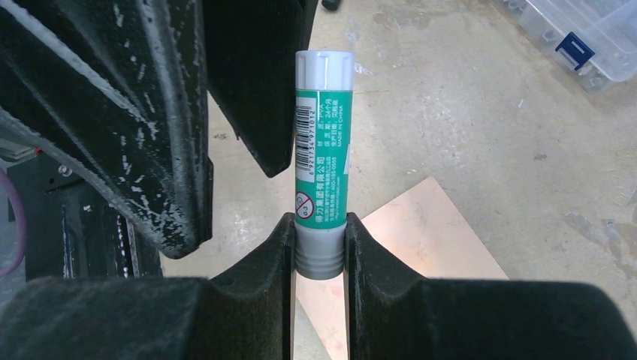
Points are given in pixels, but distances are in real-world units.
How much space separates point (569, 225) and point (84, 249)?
460mm

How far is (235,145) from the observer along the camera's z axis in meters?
0.340

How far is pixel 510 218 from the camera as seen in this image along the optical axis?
278 mm

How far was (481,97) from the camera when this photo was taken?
0.307 m

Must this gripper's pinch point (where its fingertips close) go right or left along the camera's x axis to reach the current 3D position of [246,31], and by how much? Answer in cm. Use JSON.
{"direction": "left", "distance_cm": 2.6}

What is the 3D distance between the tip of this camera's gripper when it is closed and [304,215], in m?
0.036

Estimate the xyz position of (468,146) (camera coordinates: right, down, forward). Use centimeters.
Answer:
(13.2, -3.5, 29.8)

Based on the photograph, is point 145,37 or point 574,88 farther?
point 574,88

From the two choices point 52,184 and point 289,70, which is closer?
point 289,70

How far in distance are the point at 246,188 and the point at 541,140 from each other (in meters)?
0.277

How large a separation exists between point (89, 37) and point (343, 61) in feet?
0.213

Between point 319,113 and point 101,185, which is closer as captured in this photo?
point 101,185

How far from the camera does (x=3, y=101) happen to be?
67 mm

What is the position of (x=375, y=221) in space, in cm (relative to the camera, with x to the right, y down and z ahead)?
(4.6, 3.3, 29.4)

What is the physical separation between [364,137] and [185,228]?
254 millimetres

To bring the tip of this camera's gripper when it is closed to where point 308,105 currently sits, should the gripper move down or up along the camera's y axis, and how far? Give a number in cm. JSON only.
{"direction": "up", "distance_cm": 5.1}

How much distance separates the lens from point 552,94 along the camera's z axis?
29.6 centimetres

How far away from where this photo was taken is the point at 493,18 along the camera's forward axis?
323mm

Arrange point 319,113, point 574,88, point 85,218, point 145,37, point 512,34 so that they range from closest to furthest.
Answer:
point 145,37 → point 319,113 → point 574,88 → point 512,34 → point 85,218

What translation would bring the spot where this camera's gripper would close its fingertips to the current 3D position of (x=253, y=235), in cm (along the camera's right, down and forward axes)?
(-6.6, 2.3, 16.5)

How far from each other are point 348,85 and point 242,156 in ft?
0.815

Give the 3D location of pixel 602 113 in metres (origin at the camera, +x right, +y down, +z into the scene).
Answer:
(0.246, -0.063, 0.285)

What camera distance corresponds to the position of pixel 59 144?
0.073 meters

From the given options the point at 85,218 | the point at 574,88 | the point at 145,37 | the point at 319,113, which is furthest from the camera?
the point at 85,218

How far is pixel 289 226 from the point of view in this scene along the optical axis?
11.9 centimetres

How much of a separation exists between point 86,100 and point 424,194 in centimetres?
26.4

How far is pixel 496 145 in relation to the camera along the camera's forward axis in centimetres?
29.4
